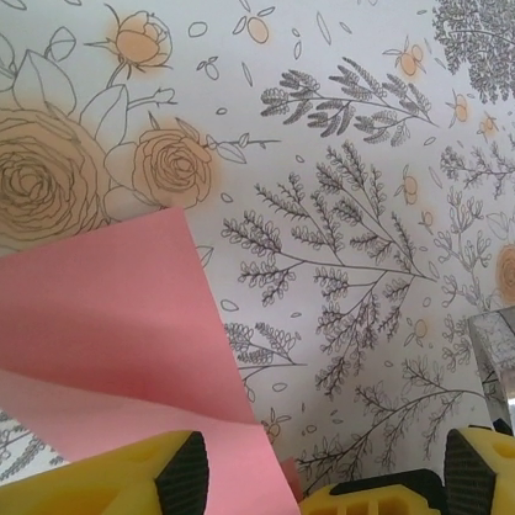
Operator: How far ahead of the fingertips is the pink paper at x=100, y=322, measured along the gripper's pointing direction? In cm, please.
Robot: Roughly 4.4 cm.
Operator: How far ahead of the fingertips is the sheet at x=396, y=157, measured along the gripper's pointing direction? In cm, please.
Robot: Roughly 15.9 cm.
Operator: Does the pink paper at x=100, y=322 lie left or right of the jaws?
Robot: Left.
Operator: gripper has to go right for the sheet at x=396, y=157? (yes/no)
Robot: Yes.
